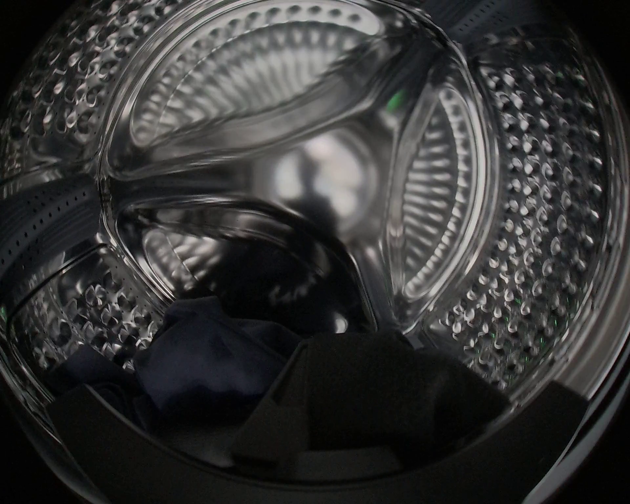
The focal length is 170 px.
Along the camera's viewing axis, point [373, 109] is 10 centimetres out.
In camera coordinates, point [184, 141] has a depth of 11 centimetres.
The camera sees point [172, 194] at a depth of 12 centimetres.
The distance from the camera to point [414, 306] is 23 centimetres.
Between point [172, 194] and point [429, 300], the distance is 35 centimetres.
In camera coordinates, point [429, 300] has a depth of 23 centimetres.
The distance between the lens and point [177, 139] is 10 centimetres.
